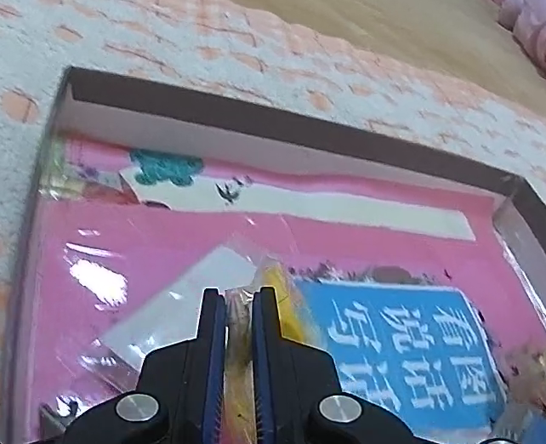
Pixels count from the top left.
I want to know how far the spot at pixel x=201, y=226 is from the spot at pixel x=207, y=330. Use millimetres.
132mm
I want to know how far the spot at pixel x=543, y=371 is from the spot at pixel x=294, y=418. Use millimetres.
179mm
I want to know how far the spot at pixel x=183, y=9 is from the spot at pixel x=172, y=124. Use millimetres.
185mm
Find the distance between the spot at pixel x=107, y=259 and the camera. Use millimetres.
198mm
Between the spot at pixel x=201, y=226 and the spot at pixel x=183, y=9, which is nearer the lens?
the spot at pixel x=201, y=226
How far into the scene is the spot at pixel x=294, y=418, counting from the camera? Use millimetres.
83mm
